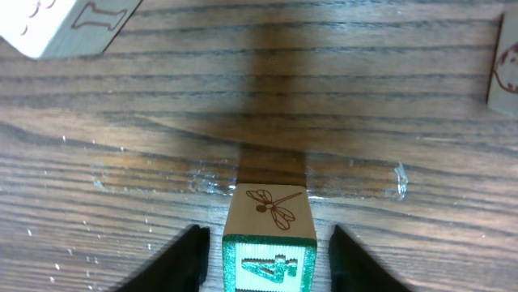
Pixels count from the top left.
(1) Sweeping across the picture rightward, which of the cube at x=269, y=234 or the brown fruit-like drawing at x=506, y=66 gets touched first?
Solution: the cube
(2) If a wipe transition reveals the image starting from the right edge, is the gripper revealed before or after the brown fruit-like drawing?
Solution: after
